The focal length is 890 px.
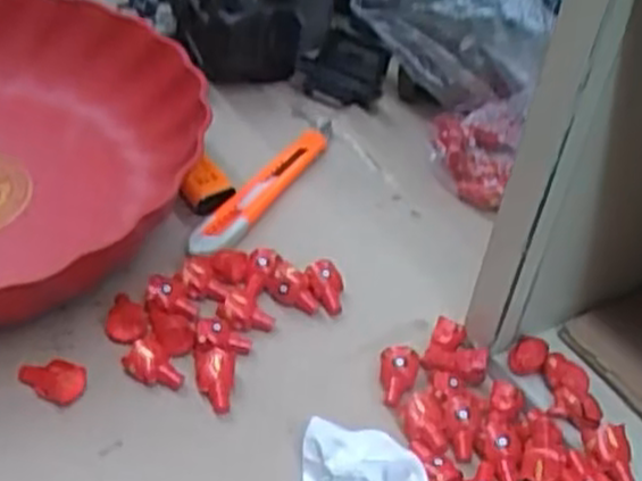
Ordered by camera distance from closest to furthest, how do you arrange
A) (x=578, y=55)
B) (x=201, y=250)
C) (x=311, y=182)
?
(x=578, y=55)
(x=201, y=250)
(x=311, y=182)

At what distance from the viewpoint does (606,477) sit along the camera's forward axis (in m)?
0.343

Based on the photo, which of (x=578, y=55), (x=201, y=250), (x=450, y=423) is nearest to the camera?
(x=578, y=55)

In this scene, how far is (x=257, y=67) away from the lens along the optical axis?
0.540m

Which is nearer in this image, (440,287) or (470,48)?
(440,287)

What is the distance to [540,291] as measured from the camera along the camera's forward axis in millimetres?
377

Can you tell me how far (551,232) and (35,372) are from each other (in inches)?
8.50

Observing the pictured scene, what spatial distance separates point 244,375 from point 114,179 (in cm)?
13.7

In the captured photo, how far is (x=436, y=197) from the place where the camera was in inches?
19.02

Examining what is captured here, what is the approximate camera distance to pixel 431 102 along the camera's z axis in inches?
21.16

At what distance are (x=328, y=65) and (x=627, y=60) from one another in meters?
0.266

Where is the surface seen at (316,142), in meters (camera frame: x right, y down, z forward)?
(-0.003, -0.054, 0.494)

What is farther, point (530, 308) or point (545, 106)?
point (530, 308)

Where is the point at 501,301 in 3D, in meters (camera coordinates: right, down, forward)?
(0.076, 0.026, 0.375)

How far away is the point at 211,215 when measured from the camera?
0.441 meters

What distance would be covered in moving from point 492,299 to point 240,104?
0.743ft

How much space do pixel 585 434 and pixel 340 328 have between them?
0.119m

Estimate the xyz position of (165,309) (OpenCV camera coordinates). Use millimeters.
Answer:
(-69, 31, 391)

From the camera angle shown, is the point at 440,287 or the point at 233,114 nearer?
the point at 440,287

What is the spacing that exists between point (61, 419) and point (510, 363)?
0.619 feet

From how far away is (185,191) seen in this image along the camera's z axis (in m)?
0.455

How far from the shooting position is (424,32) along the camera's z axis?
499 millimetres

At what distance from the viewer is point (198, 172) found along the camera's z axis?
0.456 m
